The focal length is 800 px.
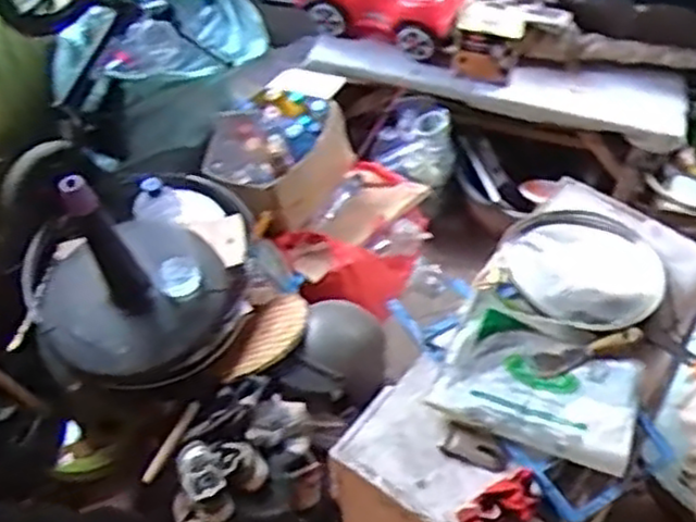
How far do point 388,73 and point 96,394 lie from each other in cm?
118.2

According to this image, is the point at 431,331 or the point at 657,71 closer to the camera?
the point at 431,331

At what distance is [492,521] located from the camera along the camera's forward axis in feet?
3.55

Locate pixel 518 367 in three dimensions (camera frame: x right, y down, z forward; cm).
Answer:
(26.5, 16.5, 124.0)

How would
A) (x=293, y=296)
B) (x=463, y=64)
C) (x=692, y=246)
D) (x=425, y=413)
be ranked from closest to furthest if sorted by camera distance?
1. (x=425, y=413)
2. (x=692, y=246)
3. (x=293, y=296)
4. (x=463, y=64)

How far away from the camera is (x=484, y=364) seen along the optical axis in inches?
48.64

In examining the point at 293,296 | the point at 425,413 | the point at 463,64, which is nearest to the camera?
the point at 425,413

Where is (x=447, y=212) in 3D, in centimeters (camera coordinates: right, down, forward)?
(31.0, -15.1, 249.2)

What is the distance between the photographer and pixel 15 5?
5.150 ft

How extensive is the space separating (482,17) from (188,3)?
84.4 centimetres

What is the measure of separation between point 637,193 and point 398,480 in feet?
5.11

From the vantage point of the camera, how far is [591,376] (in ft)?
3.96

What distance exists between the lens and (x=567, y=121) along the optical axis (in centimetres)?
226.2

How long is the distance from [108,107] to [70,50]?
0.468 feet

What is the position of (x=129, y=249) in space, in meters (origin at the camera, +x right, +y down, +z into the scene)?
(-0.437, -0.023, 1.644)

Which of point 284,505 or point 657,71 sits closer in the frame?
point 284,505

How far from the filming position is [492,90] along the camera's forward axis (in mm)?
2276

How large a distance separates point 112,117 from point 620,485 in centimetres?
136.4

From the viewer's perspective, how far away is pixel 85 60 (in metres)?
1.77

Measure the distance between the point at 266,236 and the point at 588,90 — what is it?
3.420 ft

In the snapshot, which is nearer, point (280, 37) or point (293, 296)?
point (293, 296)

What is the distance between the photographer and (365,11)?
86.40 inches

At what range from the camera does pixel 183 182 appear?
1.79 meters
